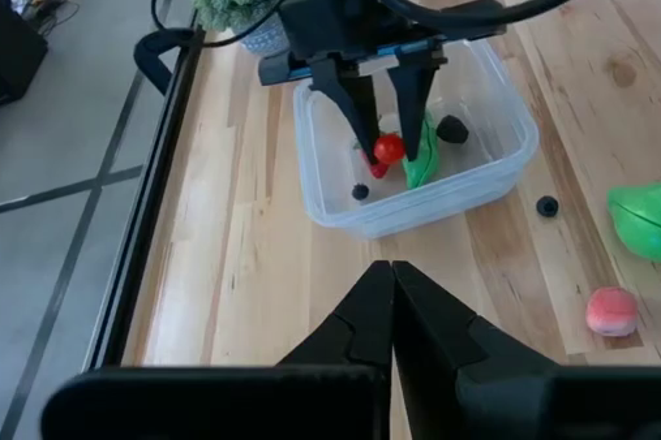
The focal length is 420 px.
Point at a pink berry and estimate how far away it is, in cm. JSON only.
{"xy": [612, 311], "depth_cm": 24.7}
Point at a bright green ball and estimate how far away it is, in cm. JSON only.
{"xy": [660, 221], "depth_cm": 24.1}
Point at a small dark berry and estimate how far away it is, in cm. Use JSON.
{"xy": [453, 129], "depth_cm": 36.0}
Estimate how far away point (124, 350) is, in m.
0.37
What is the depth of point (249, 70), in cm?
53.6
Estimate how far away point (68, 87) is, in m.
2.87
